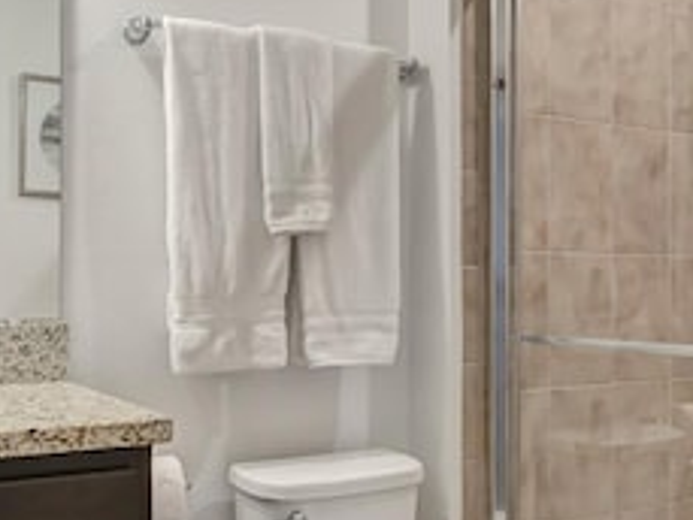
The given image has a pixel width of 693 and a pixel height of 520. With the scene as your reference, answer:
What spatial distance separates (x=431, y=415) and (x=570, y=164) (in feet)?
2.08

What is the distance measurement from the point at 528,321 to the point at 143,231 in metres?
0.86

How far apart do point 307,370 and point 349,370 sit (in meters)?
0.11

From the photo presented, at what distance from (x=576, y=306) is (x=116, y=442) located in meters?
1.15

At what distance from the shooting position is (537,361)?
1975mm

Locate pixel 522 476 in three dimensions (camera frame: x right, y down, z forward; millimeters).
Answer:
(387, 484, 1981)

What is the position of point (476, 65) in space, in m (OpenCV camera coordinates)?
(0.29, -0.43, 2.00)

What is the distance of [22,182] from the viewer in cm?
163

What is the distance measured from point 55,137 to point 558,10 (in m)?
1.10

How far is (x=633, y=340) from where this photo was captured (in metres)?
1.90

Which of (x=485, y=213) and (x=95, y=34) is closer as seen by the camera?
(x=95, y=34)

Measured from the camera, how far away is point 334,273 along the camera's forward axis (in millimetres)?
1859

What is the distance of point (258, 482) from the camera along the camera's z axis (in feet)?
5.52

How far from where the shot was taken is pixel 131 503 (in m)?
1.17

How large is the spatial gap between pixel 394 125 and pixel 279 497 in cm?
82

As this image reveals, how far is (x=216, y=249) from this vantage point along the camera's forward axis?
1.73 meters

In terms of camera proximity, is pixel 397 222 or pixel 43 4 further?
pixel 397 222

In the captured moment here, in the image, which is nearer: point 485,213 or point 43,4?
point 43,4

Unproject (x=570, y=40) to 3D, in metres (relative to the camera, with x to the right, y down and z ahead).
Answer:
(0.49, -0.48, 1.98)

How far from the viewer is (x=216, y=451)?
1.81 m

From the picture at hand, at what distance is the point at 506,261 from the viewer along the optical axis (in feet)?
6.58
